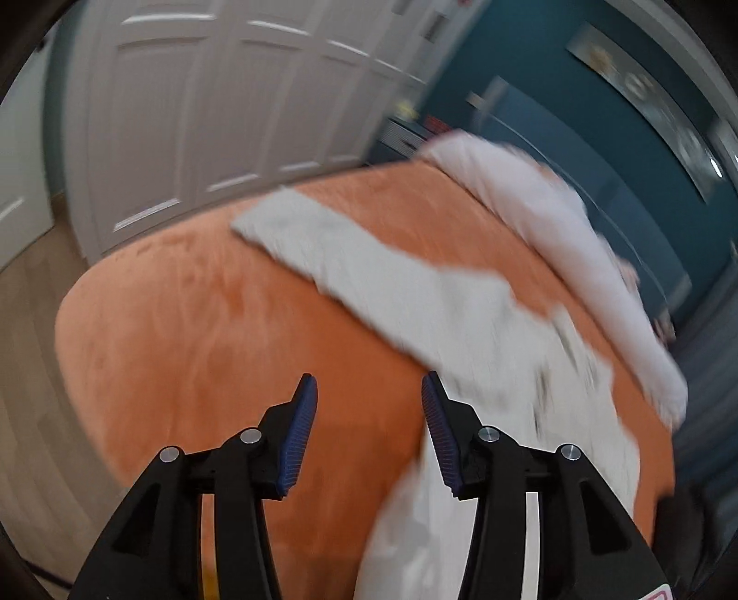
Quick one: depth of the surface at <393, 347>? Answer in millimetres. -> 320
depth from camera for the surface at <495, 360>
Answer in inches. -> 12.9
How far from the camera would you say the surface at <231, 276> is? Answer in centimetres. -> 27.9
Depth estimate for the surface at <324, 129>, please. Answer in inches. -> 47.9
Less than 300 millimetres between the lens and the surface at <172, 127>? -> No.
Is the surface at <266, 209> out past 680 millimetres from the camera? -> No.
